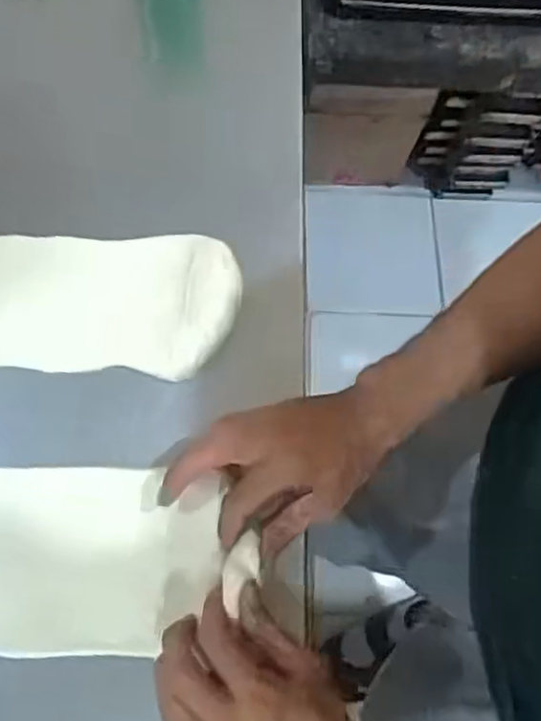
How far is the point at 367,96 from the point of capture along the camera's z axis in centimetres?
125.2

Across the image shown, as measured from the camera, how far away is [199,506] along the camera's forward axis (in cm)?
52.3

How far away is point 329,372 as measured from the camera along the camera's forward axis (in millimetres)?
1492

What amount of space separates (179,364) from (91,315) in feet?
0.287

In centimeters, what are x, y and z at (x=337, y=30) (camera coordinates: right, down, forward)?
(9.9, -48.6, 98.3)

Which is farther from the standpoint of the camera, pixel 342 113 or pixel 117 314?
pixel 342 113

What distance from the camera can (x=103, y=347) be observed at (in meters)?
0.564

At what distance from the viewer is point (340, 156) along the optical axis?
1.425 metres

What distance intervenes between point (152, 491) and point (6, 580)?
4.58 inches

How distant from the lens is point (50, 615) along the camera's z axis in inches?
19.38

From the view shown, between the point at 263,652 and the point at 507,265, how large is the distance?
29.8 centimetres

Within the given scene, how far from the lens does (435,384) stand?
1.634 ft

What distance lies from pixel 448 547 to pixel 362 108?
936mm

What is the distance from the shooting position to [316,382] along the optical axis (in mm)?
1469

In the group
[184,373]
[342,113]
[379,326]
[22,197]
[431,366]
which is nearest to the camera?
[431,366]

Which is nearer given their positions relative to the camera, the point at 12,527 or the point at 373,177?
the point at 12,527

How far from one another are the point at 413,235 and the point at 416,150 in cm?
18.2

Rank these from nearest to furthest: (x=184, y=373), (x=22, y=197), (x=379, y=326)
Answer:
(x=184, y=373)
(x=22, y=197)
(x=379, y=326)

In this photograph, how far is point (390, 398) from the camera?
509mm

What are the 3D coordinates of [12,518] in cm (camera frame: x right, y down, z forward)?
(-18.6, 11.3, 50.3)

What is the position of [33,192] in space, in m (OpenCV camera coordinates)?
(-0.247, -0.175, 0.696)

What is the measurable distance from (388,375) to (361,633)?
2.949ft

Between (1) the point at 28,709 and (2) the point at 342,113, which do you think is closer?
(1) the point at 28,709
